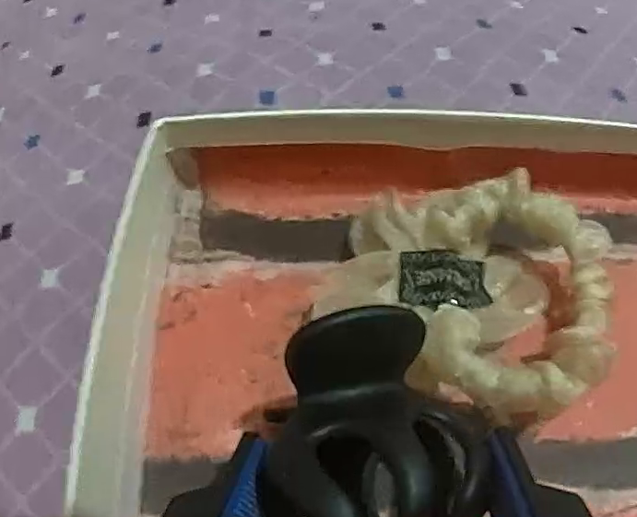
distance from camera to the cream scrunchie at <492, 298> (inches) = 5.9
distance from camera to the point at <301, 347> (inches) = 4.3
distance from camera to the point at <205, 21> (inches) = 10.5
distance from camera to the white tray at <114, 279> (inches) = 5.3
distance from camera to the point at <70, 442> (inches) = 5.7
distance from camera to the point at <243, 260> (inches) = 6.9
